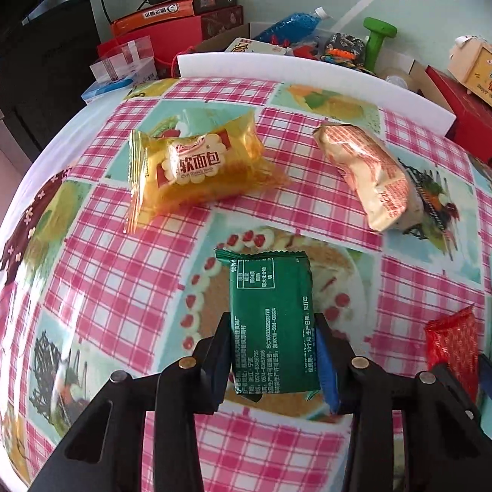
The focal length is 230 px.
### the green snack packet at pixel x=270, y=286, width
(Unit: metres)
0.038 metres

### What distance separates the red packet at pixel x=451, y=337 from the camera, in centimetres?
11.1 centimetres

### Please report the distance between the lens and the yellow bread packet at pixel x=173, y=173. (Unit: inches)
4.8 inches

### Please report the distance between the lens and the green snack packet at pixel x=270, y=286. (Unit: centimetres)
11.1 centimetres

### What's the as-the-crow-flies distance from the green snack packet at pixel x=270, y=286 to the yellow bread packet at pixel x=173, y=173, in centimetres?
8.5 centimetres

